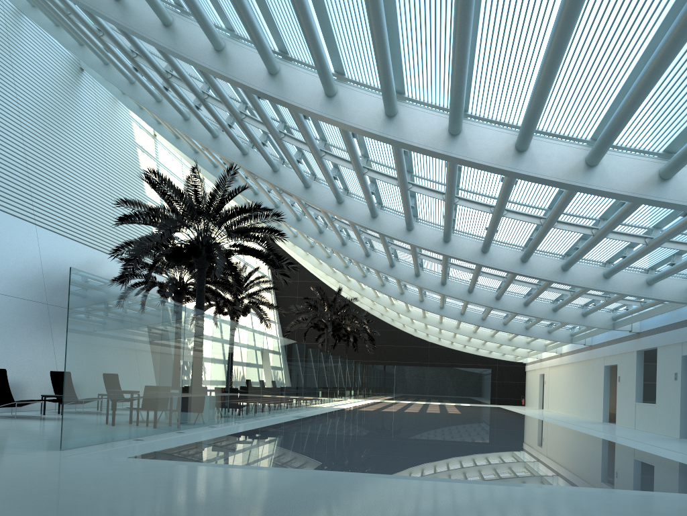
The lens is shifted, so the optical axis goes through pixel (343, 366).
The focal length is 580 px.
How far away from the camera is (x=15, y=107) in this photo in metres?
18.3

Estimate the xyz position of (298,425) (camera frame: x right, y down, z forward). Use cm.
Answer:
(-120, 157, 1568)

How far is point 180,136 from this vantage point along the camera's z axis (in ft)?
67.1

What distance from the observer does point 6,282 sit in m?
16.4

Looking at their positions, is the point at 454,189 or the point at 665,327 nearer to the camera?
the point at 454,189

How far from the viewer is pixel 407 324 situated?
38697 millimetres

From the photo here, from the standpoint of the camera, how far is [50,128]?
20.0 m

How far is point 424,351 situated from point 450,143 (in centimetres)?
3711

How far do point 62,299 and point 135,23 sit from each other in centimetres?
1183

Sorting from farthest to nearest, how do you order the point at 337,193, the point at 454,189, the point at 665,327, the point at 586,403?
the point at 586,403
the point at 665,327
the point at 337,193
the point at 454,189

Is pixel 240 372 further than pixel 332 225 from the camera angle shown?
No

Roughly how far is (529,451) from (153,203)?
22.1 m

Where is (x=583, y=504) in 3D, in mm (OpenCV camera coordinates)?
(2415, 1387, 5891)

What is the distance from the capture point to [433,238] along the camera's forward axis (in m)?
14.4

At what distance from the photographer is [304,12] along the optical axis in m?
6.65

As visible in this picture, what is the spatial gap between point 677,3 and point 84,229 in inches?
787

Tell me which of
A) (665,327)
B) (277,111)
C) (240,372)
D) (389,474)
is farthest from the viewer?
(665,327)

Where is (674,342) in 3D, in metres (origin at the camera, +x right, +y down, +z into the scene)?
(9.28, -0.67, 16.40)

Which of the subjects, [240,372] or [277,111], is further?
[240,372]

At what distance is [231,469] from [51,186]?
53.9ft

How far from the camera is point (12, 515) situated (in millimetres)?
4521

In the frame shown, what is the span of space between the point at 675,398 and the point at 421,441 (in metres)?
8.51

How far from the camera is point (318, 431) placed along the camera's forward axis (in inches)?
558
